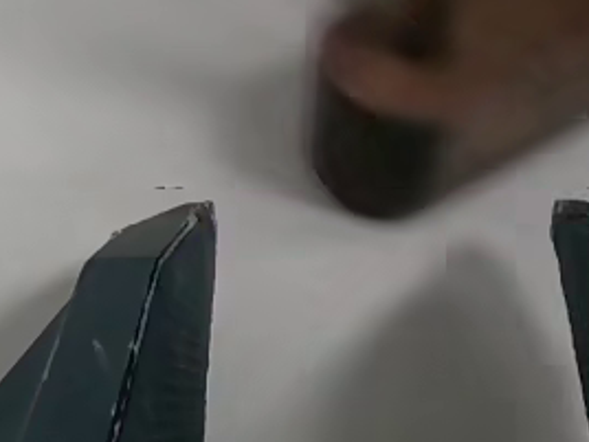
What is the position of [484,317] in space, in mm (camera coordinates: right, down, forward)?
(24, 12, 109)

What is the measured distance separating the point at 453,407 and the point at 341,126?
0.117ft

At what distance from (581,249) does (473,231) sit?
0.017 metres

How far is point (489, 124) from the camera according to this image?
0.107 m

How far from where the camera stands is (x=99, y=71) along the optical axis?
0.131 meters

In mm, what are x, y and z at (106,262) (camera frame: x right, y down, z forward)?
(-19, 4, 87)

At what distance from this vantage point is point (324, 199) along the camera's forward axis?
0.120 m

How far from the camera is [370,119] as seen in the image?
10.1 cm

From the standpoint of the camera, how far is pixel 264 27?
13.8 centimetres

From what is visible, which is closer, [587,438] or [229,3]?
[587,438]

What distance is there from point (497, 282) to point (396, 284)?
13mm

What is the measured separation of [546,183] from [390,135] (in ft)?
0.109

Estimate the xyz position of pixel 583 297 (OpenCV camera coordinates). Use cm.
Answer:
(3.4, 0.9, 10.2)

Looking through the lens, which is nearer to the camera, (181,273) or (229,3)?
(181,273)

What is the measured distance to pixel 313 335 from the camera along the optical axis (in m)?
0.107

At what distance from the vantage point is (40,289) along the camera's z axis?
0.107 metres

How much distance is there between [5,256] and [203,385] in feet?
0.102

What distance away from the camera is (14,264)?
0.110 metres

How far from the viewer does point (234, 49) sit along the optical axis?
13.5 cm

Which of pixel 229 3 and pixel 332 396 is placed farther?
pixel 229 3
